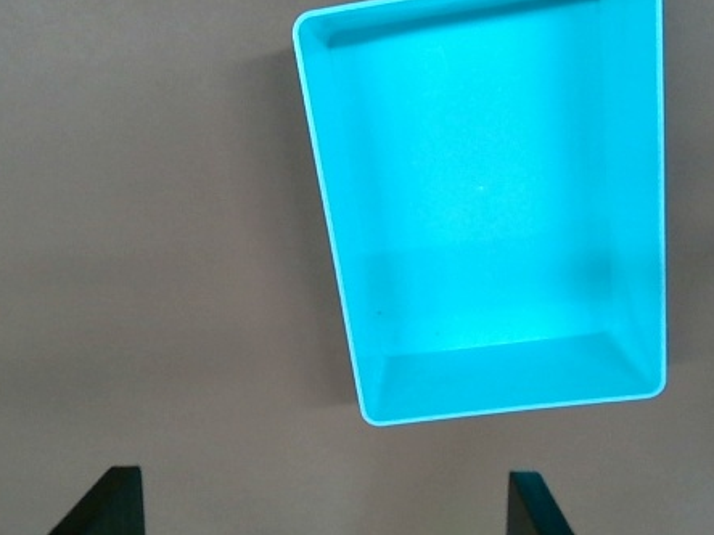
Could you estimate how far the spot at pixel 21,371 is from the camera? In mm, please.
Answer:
~634 mm
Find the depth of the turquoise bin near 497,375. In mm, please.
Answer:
~536 mm
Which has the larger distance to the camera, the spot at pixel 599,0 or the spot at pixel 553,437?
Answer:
The spot at pixel 553,437
